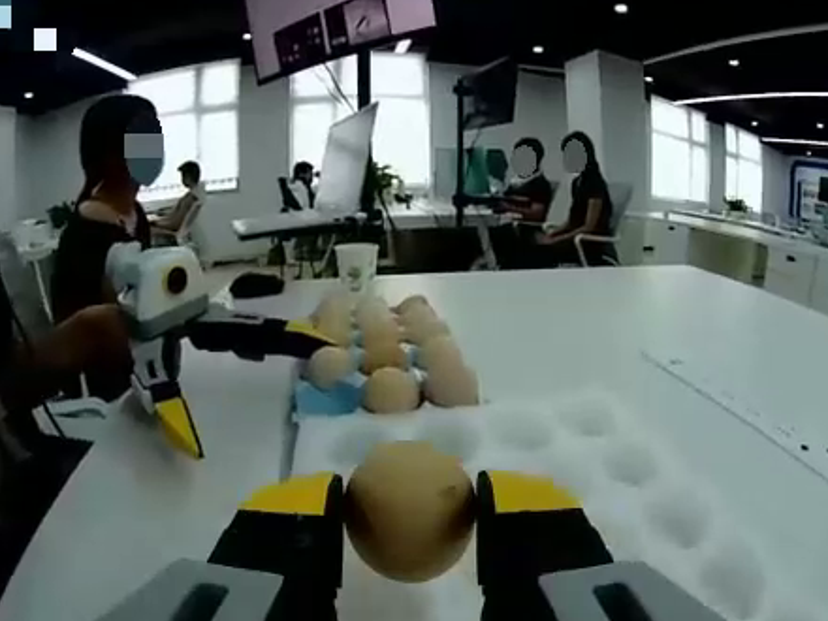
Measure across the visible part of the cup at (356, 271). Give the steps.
Real size ≈ 7.8 cm
Opposite edges: (356, 243), (356, 292)
Size in the image = 292 - 243 = 49 px
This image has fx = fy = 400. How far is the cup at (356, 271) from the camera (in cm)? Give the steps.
Depth = focal length * real size / size in the image = 400 * 7.8 / 49 = 63.7 cm
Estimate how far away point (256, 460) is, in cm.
25.6
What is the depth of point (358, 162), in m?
0.823
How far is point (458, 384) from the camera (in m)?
0.285
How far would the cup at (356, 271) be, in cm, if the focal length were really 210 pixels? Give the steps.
Depth = focal length * real size / size in the image = 210 * 7.8 / 49 = 33.4 cm
